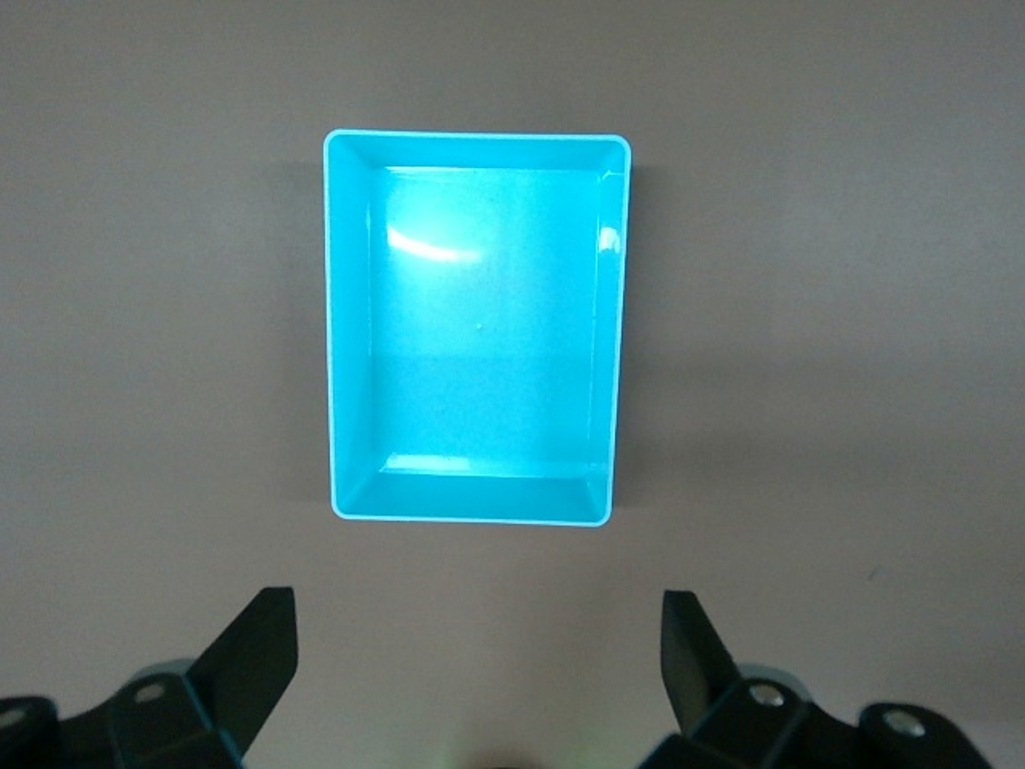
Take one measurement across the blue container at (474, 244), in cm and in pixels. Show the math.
True span ≈ 32.5 cm
Edge pixels: (468, 520), (478, 134)
Apparent span = sqrt((478 - 468)^2 + (520 - 134)^2) = 386 px
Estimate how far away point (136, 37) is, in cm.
56.7
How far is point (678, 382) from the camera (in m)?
0.616
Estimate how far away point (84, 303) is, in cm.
60.7
